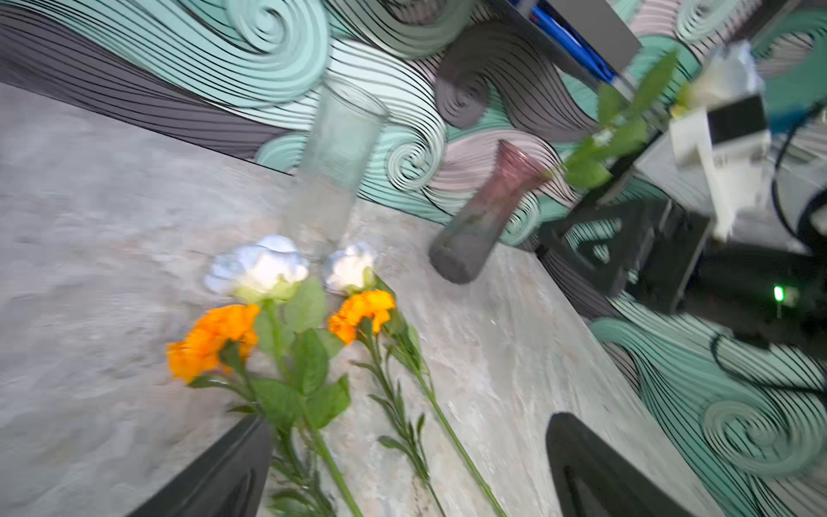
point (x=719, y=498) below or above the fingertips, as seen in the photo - below
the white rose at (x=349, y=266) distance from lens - 35.4 cm
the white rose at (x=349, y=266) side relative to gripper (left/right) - left
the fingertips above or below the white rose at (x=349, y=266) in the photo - below
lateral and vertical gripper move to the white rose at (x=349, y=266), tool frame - 7.2 cm left / 7.5 cm down
